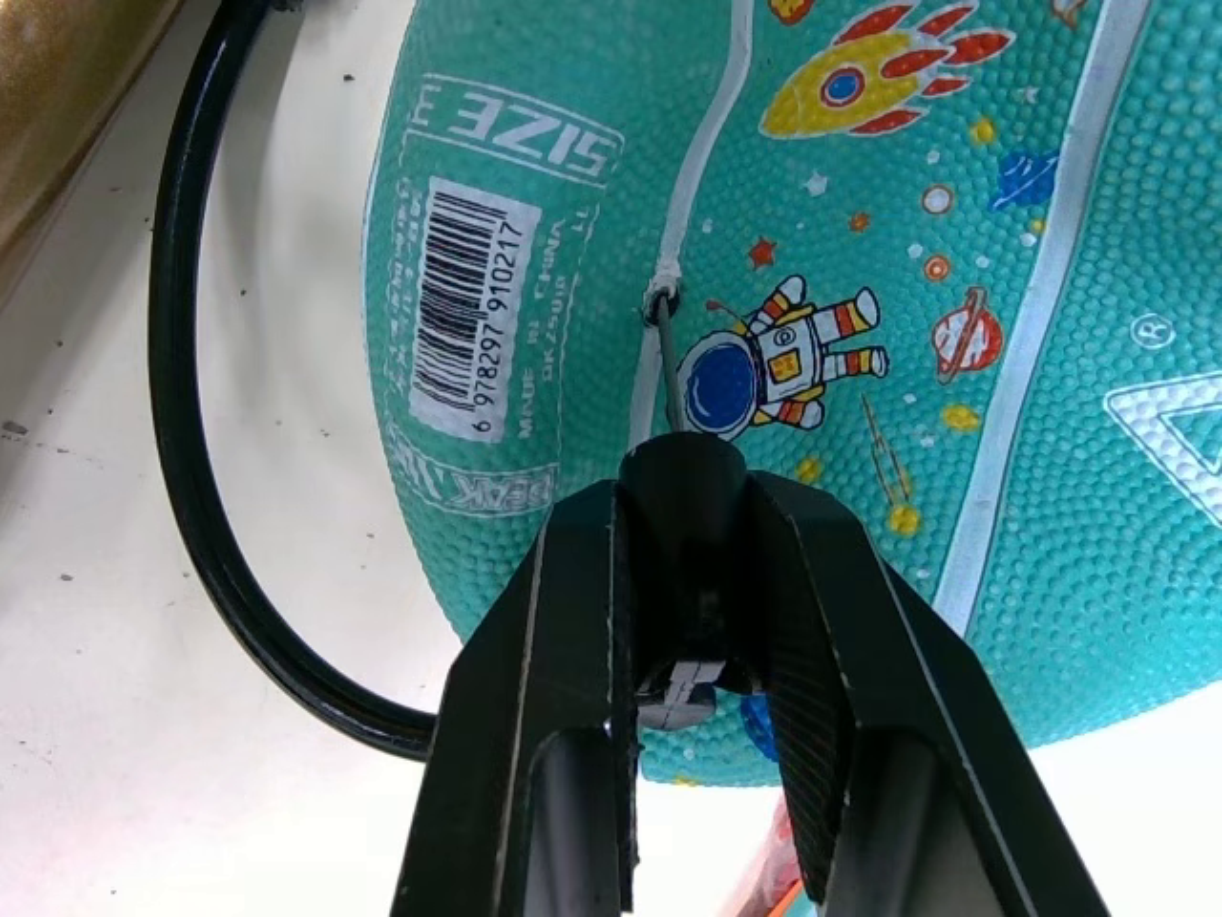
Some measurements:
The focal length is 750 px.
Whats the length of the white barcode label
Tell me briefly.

I'd guess 0.033 m.

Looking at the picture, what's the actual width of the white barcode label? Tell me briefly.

I'd estimate 0.013 m.

